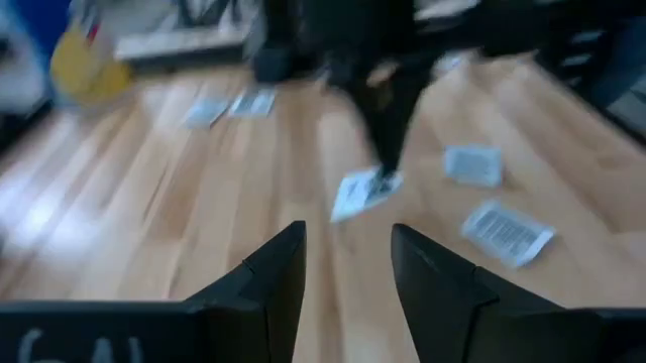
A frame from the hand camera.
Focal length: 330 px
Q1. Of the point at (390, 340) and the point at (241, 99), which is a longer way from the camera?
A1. the point at (241, 99)

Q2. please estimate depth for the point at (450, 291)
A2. 2.7 inches

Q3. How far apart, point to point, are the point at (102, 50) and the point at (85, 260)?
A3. 13.0 inches

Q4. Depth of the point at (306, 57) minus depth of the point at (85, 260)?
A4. -2.1 inches

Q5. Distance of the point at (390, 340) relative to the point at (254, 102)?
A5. 14.4 inches

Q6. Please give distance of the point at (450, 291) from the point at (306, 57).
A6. 8.0 inches

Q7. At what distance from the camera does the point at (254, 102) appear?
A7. 18.4 inches

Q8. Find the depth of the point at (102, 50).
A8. 18.2 inches

